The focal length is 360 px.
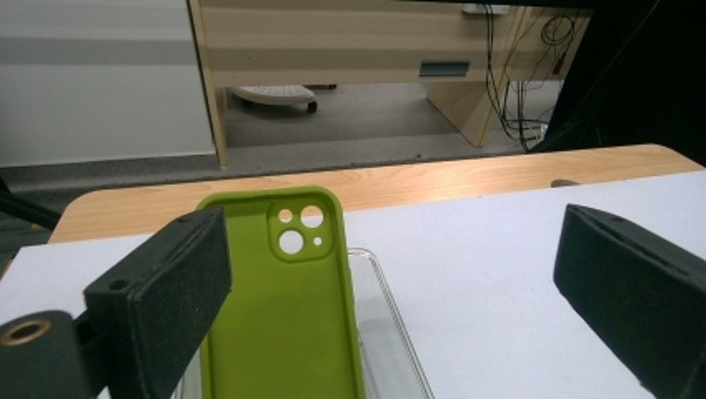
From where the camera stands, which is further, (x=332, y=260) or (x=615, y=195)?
(x=615, y=195)

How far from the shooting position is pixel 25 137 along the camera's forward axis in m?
1.17

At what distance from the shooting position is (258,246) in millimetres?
190

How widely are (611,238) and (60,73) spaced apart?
1438 mm

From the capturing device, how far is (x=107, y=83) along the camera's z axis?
1138mm

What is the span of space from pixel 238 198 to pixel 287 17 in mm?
1175

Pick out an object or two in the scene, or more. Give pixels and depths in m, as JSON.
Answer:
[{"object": "case", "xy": [278, 308], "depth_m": 0.186}]

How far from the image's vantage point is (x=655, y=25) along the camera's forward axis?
1.12m

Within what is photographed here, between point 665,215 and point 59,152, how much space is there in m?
1.60

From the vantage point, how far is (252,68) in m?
1.27

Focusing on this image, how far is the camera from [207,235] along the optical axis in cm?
8.0

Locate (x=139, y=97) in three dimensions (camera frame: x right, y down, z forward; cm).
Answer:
(-71.1, -33.7, 118.6)

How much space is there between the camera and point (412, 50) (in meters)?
1.37

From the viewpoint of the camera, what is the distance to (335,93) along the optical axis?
2072 millimetres

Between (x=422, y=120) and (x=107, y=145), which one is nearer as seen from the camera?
(x=107, y=145)

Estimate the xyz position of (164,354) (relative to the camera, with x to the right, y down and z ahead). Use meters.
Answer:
(-0.033, 0.027, 0.063)

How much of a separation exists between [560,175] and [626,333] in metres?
0.45

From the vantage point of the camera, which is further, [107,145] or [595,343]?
[107,145]
